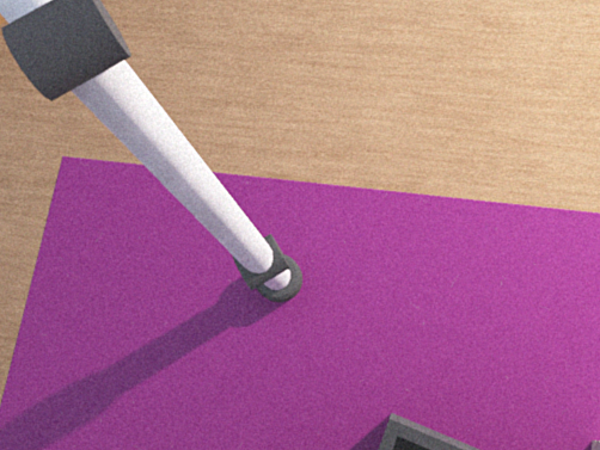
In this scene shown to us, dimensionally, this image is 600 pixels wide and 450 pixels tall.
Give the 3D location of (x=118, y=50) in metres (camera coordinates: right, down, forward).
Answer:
(-0.109, -0.105, 0.411)

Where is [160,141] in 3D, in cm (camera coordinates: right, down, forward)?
(-10.6, -6.4, 52.4)

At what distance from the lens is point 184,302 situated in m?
1.042

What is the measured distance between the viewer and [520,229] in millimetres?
1000

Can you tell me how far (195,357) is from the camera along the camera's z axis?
1.021 metres

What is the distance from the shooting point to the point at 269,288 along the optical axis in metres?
0.994

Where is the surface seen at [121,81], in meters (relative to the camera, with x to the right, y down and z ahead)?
(-0.118, -0.094, 0.451)

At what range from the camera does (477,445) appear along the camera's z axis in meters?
0.941

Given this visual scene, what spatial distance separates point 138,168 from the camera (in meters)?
1.104

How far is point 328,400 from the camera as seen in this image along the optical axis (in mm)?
981

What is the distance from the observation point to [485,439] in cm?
94.2

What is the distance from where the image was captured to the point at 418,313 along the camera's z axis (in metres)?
0.992
